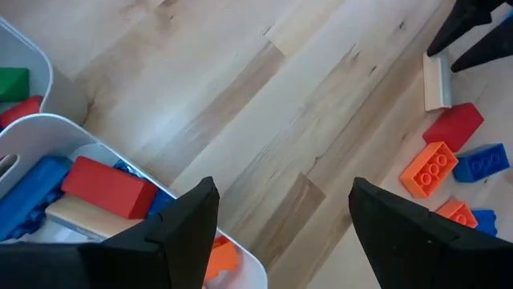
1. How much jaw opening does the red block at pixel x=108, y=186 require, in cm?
3.1 cm, roughly.
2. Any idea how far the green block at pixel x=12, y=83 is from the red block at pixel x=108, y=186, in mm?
Somewhere around 117 mm.
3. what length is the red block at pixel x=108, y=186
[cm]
It's about 6.5 cm long.
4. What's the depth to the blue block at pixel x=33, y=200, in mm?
Depth: 189 mm.
